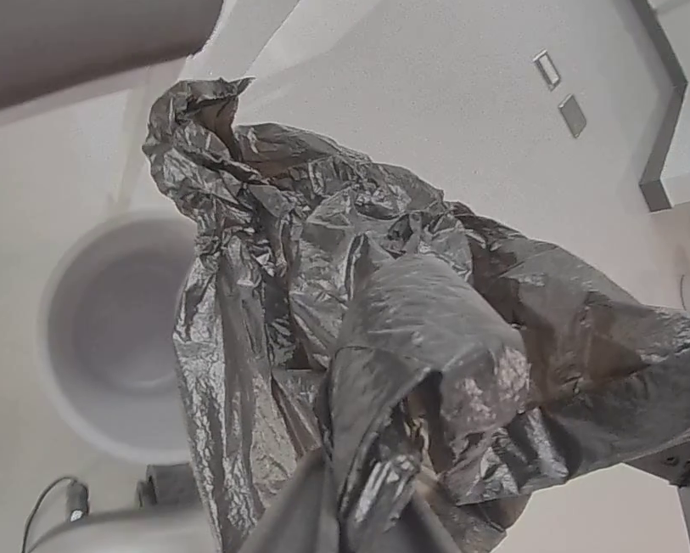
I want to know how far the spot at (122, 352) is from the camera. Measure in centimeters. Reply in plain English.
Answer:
The estimated depth of the spot at (122, 352) from the camera is 55cm.
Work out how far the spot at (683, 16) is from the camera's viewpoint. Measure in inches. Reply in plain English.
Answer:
From where the picture was taken, the spot at (683, 16) is about 70in away.
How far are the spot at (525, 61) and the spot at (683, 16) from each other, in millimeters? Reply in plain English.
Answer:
The distance separating the spot at (525, 61) and the spot at (683, 16) is roughly 1636mm.
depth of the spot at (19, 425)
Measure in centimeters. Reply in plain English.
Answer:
The spot at (19, 425) appears at a camera distance of 48cm.
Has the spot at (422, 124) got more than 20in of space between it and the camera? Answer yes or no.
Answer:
Yes.
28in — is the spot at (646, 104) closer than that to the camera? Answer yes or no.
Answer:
No.
